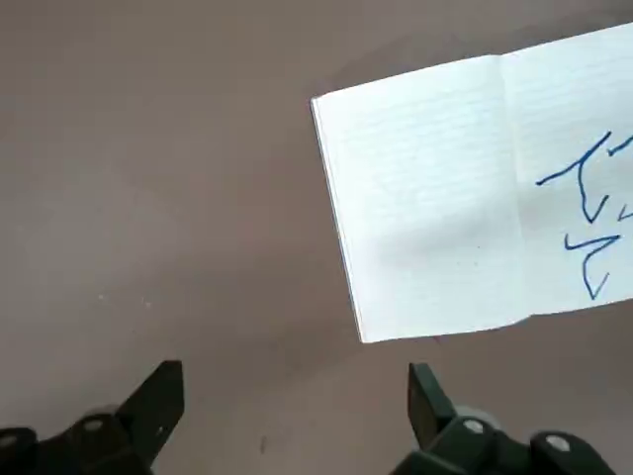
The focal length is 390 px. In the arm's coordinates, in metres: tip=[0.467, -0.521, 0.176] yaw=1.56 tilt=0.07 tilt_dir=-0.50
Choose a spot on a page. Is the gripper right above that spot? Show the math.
Page: pixel (416, 143)
Spot straight below the gripper: (318, 263)
Error right in the picture ≈ 0.078 m
Error up in the picture ≈ 0.099 m
Picture right, in the arm's axes = (cos(yaw), sin(yaw)) = (cos(1.56), sin(1.56)) = (0.011, 1.000)
Picture up, in the arm's axes = (-sin(yaw), cos(yaw)) = (-1.000, 0.011)
Move = error right × picture right + error up × picture up = 0.078 × (0.011, 1.000) + 0.099 × (-1.000, 0.011) = (-0.098, 0.079) m
Goal = tip + move = (0.467, -0.521) + (-0.098, 0.079) = (0.369, -0.442) m
Length of the move = √((-0.098)² + 0.079²) = 0.126 m
Lined up (within 0.02 m)? 0.126 ≥ 0.02, so no
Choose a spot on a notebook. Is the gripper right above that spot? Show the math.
Notebook: pixel (480, 172)
Spot straight below the gripper: (318, 263)
Error right in the picture ≈ 0.128 m
Error up in the picture ≈ 0.076 m
Picture right, in the arm's axes = (cos(yaw), sin(yaw)) = (cos(1.56), sin(1.56)) = (0.011, 1.000)
Picture up, in the arm's axes = (-sin(yaw), cos(yaw)) = (-1.000, 0.011)
Move = error right × picture right + error up × picture up = 0.128 × (0.011, 1.000) + 0.076 × (-1.000, 0.011) = (-0.075, 0.129) m
Goal = tip + move = (0.467, -0.521) + (-0.075, 0.129) = (0.392, -0.392) m
Length of the move = √((-0.075)² + 0.129²) = 0.149 m
Lined up (within 0.02 m)? 0.149 ≥ 0.02, so no
